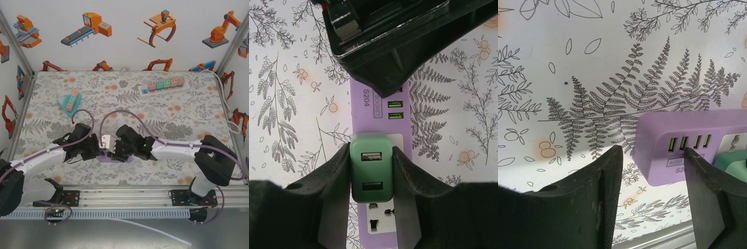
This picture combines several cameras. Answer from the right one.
Aligning the TCP with the plug seen at (734, 165) requires a shift to the right.
